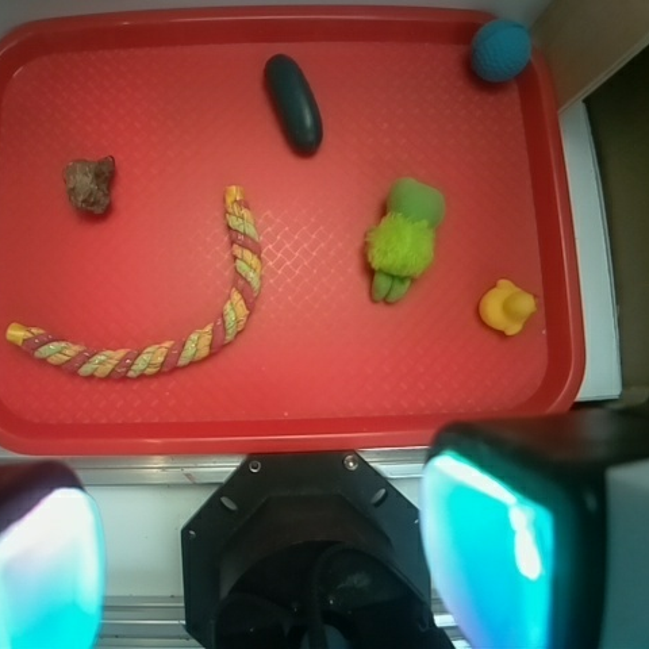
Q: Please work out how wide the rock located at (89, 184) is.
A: I'd estimate 28 mm.
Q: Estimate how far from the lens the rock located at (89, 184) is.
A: It's about 277 mm away.
